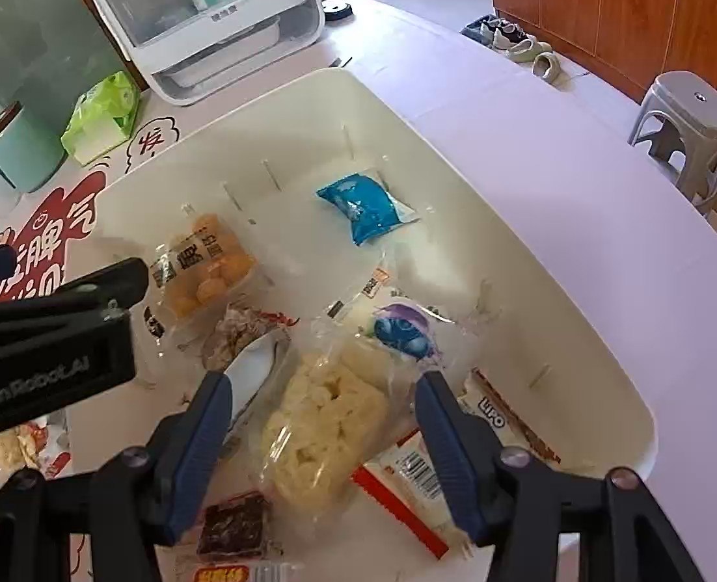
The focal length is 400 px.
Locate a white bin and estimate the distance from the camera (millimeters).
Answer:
(569, 335), 151 millimeters

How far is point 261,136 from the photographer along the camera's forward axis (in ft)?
0.919

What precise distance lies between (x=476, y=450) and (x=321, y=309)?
0.622ft

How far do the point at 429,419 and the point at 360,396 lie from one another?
0.289 ft

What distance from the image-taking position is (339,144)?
314 mm

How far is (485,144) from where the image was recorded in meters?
0.311

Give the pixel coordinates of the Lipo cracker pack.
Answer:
(497,414)

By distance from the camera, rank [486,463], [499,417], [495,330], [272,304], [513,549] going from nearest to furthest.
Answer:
[513,549] → [486,463] → [499,417] → [495,330] → [272,304]

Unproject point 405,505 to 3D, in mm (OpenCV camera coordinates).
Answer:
(25, 107, 178)

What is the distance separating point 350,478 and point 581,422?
117 mm

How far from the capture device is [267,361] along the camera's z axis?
0.199 metres

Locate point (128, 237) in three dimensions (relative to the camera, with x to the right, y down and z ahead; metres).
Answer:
(-0.189, -0.044, 0.286)

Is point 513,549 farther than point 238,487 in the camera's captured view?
No

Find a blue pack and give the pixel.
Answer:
(365, 207)

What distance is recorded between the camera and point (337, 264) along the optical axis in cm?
27.8

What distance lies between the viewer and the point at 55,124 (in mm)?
510

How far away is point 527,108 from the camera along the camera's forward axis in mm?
323

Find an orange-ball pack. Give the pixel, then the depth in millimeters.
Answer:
[200,270], 246 millimeters

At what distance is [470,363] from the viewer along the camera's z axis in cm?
18.9

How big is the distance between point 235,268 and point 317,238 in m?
0.070

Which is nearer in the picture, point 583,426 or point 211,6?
point 583,426
